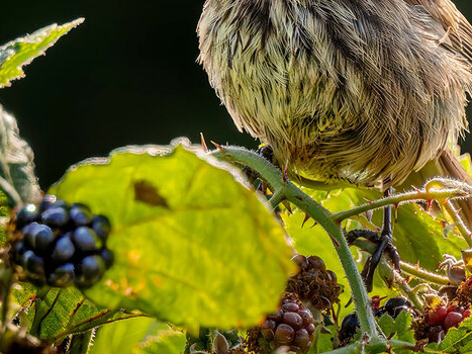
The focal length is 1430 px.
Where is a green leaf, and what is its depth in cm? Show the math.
Location: (182, 237)
Edge pixels: (75, 166), (277, 301)
Apparent size = √((277 - 75)² + (301 - 166)²) = 243 px
Actual size ≈ 4.7 cm
Distance from the camera = focal length · actual size / apparent size = 1430 · 4.7 / 243 = 27.7 cm
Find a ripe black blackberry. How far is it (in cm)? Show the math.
Location: (61, 244)
Edge pixels: (15, 230), (113, 260)
Apparent size = √((113 - 15)² + (260 - 230)²) = 102 px
Actual size ≈ 1.9 cm
Distance from the camera = focal length · actual size / apparent size = 1430 · 1.9 / 102 = 26.6 cm
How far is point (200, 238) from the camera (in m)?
0.277
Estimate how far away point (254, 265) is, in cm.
27.3
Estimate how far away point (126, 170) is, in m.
0.279
